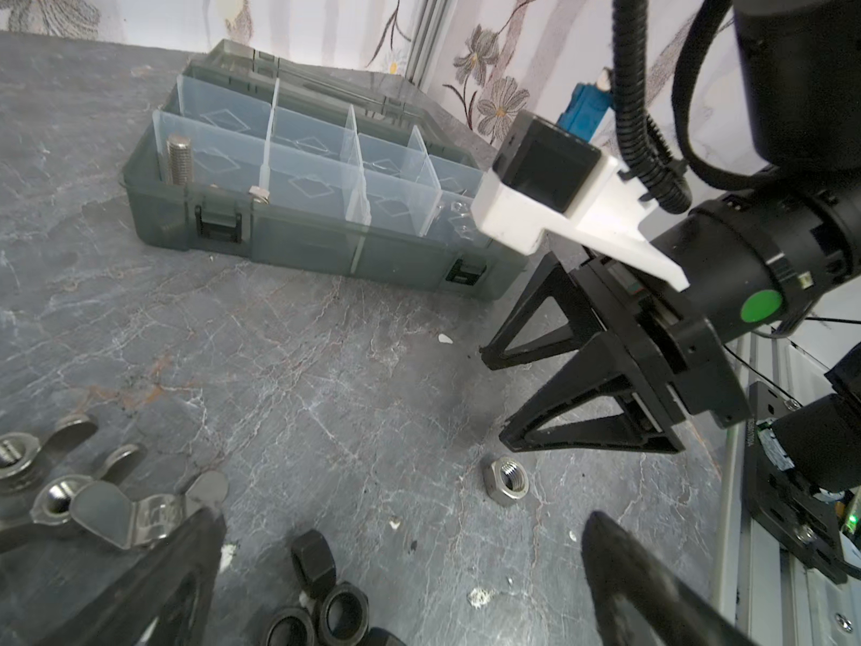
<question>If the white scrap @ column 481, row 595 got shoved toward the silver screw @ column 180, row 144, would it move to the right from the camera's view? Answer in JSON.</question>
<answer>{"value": "no"}</answer>
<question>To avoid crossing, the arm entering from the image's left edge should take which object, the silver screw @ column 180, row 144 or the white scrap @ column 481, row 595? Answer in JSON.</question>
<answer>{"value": "the silver screw"}</answer>
